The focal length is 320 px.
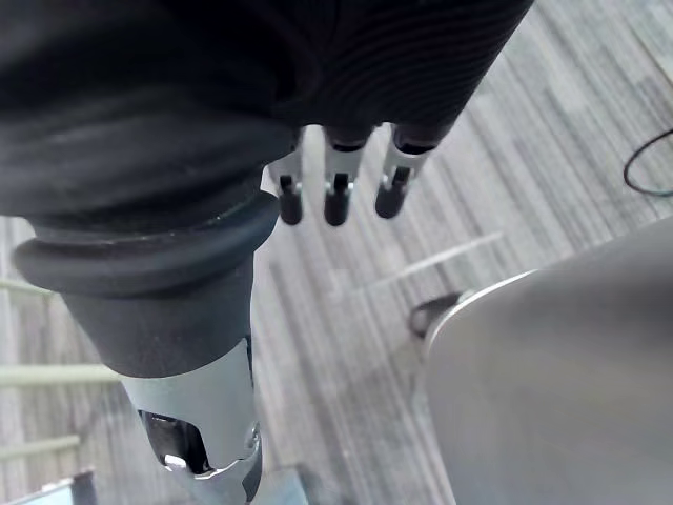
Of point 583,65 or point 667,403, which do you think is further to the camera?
point 583,65

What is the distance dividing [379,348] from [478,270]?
221 millimetres

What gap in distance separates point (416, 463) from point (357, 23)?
24.16 inches

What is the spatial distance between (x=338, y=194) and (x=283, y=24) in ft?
0.34

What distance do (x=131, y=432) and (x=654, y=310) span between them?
35.33 inches

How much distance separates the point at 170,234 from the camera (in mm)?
54

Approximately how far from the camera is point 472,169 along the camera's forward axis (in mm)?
583

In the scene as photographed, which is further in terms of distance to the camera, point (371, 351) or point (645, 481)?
point (371, 351)

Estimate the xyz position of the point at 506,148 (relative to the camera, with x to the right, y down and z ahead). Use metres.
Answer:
(0.319, -0.205, 0.570)

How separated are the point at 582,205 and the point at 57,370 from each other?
0.85 m

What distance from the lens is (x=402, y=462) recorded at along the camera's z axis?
53.0cm

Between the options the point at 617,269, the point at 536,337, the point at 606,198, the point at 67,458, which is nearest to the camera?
the point at 617,269

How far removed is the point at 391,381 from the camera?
559 millimetres

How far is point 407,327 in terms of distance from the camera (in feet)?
1.86

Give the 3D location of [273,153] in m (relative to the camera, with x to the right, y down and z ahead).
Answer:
(-0.010, -0.021, 0.059)

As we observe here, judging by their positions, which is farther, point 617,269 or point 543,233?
point 543,233

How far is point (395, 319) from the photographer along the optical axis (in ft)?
1.89

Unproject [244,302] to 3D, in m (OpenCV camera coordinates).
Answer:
(-0.020, 0.009, 0.077)

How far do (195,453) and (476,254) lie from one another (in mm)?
562

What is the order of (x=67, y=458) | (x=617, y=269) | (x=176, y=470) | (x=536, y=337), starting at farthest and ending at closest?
1. (x=67, y=458)
2. (x=536, y=337)
3. (x=617, y=269)
4. (x=176, y=470)

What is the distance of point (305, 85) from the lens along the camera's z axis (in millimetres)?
61

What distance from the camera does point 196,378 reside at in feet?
0.24

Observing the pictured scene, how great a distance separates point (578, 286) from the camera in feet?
0.43
